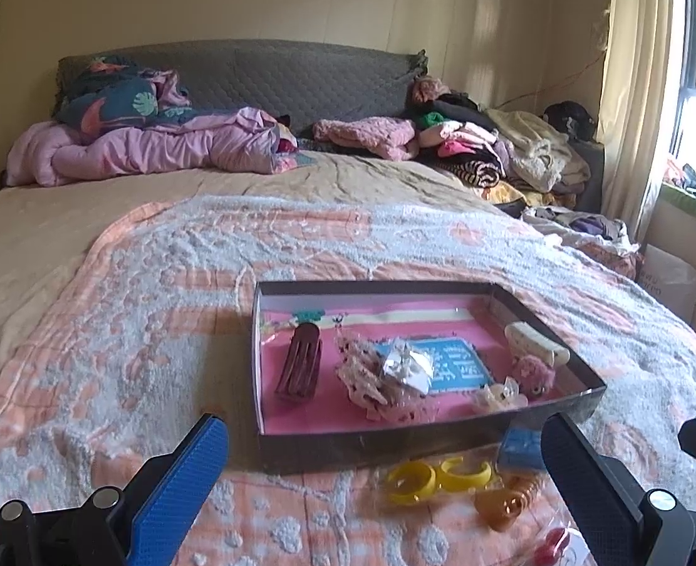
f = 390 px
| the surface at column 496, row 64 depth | 2218 millimeters |
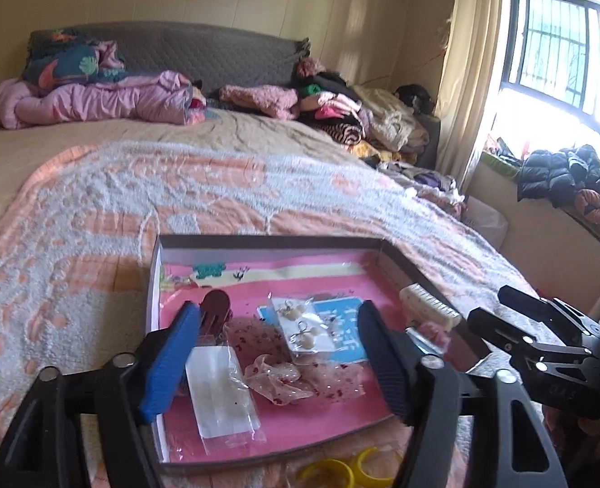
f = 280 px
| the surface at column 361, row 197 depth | 664 millimeters |
